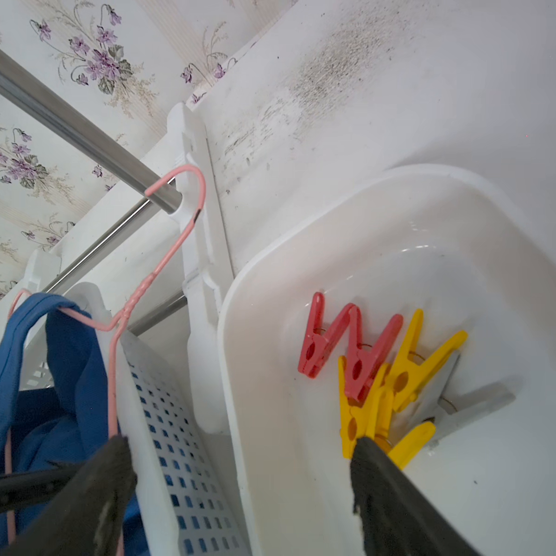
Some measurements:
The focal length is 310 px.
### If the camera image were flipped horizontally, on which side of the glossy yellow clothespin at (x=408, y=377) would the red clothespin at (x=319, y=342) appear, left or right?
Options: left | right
right

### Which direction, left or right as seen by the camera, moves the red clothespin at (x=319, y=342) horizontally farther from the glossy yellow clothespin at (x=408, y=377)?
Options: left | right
left

